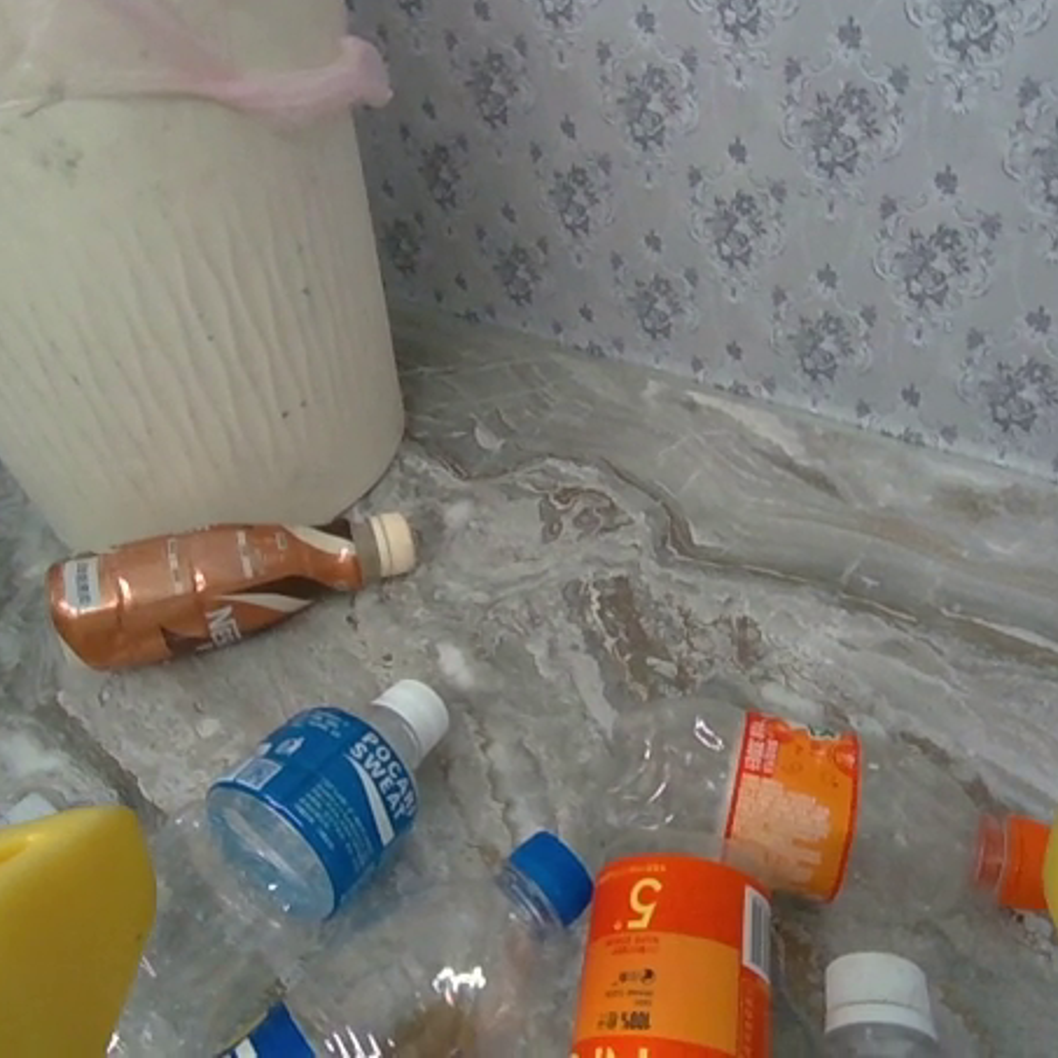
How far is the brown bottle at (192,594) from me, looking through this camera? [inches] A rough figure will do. I'd estimate 16 in.
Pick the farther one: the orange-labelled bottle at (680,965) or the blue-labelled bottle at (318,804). The blue-labelled bottle sits farther back.
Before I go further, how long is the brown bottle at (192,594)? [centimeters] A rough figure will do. 16 cm or so.
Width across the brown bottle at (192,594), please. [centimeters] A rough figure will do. It's about 5 cm across.
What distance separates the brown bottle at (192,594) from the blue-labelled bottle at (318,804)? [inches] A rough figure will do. It comes to 6 in.
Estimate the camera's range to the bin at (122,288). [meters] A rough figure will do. That's 0.37 m.
